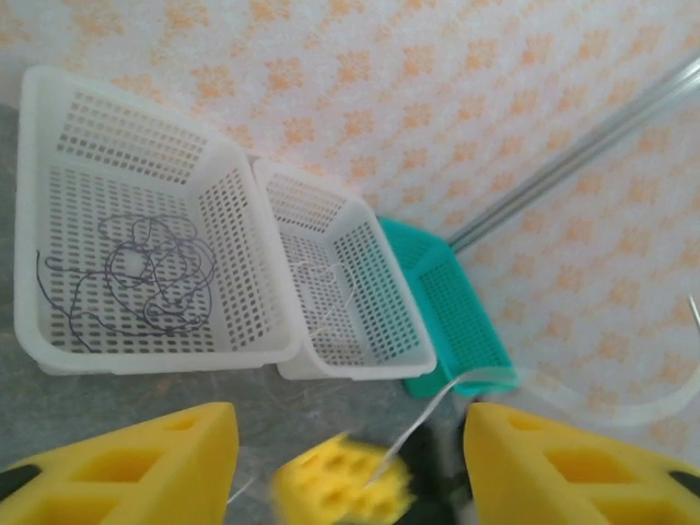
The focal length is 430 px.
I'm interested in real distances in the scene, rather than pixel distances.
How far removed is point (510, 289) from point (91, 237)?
0.753 m

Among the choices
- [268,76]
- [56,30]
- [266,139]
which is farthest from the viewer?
[266,139]

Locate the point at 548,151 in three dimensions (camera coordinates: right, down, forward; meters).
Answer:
(0.395, -0.217, 0.829)

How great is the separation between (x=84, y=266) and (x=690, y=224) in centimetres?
87.6

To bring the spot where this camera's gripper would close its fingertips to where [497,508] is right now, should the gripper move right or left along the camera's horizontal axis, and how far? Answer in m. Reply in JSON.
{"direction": "right", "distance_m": 0.026}

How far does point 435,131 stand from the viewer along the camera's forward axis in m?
0.721

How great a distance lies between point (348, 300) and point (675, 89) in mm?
668

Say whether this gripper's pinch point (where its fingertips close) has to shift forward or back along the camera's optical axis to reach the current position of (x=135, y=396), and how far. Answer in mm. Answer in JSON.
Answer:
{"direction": "forward", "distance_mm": 335}

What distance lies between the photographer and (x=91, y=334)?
0.427 meters

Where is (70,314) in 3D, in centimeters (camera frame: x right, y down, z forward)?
(-27.2, 5.0, 42.2)

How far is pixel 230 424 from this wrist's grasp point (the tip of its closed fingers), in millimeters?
26

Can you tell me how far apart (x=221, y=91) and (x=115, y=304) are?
306mm

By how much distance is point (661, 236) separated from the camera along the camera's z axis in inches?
28.28

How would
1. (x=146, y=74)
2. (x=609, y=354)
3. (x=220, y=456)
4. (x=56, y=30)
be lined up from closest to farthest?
(x=220, y=456) → (x=56, y=30) → (x=146, y=74) → (x=609, y=354)

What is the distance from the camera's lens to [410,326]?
68.6cm

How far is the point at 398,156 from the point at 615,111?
415 mm

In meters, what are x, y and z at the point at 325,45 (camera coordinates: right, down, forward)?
(-0.025, -0.283, 0.555)

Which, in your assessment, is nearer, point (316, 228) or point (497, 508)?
point (497, 508)

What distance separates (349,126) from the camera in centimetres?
66.9

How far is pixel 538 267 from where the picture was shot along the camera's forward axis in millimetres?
855

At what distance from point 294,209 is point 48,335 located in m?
0.422

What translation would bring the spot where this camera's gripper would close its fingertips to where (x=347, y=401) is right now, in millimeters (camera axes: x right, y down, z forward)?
(3, 168, 535)

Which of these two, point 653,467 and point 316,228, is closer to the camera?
point 653,467

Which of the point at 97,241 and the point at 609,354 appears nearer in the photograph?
the point at 97,241

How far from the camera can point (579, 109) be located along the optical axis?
2.484ft

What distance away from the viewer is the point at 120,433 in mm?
75

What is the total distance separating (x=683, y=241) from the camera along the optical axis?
695 millimetres
